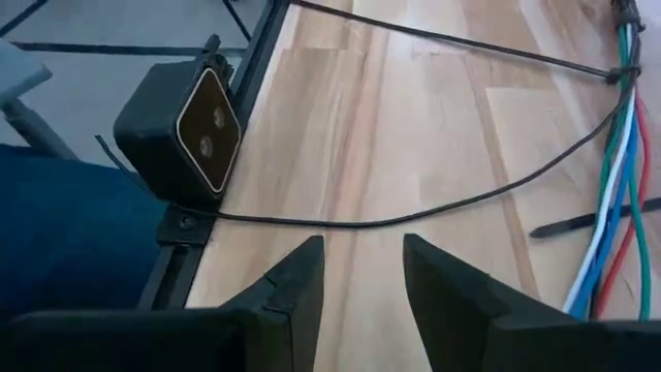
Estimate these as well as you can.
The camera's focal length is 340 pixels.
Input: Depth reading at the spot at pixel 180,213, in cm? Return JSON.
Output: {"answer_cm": 15.6}
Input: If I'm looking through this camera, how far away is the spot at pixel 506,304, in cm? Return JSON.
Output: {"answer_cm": 6.2}
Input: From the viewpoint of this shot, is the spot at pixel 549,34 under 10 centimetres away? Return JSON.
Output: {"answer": false}
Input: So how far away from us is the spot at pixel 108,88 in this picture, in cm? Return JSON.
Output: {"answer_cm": 148.9}
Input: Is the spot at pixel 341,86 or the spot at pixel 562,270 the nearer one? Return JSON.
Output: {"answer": "spot at pixel 562,270"}
